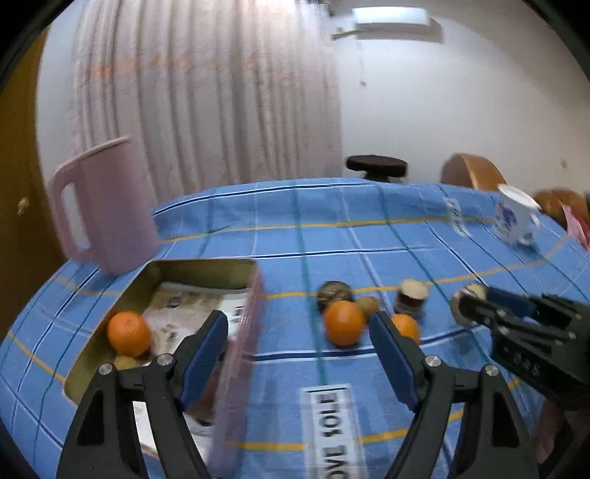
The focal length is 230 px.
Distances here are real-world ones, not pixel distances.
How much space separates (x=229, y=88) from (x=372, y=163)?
4.521 feet

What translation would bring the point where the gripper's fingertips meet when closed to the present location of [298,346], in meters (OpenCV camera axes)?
(0.002, 0.046, 0.056)

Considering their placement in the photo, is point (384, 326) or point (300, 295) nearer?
point (384, 326)

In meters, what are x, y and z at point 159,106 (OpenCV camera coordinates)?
(-0.605, -0.647, 0.699)

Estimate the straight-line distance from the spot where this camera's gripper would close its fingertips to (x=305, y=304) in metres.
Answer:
0.10

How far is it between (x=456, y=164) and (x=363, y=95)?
4.593 feet

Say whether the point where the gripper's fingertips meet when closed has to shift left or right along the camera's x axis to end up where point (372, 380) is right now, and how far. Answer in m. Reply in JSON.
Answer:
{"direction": "right", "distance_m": 0.059}

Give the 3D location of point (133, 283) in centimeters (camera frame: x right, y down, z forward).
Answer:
(-18.3, 3.3, 20.4)

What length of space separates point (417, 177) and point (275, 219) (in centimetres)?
245.6

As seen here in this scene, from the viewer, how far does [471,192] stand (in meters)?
0.38

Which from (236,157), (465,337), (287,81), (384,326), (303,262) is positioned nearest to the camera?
(384,326)

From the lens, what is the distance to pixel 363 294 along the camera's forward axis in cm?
23.6

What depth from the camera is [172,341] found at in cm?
19.0

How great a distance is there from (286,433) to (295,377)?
0.160 feet

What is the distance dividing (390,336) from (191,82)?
132.6cm

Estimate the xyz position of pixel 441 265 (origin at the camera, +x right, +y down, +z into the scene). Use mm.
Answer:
(197, 15, 266)

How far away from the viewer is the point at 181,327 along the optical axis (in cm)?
20.6

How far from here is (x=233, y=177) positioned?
50.28 inches

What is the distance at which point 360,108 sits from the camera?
6.818 feet

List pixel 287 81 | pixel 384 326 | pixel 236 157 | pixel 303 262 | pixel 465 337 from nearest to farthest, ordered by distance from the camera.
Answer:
pixel 384 326 < pixel 465 337 < pixel 303 262 < pixel 236 157 < pixel 287 81

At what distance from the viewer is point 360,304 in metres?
0.20

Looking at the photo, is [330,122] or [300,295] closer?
[300,295]

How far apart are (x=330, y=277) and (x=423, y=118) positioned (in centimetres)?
253.7

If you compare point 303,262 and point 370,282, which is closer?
point 370,282

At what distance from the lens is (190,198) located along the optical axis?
1.335 feet

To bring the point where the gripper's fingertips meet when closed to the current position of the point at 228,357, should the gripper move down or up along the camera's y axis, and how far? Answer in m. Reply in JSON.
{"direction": "down", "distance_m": 0.032}

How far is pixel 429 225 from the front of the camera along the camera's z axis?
0.35 metres
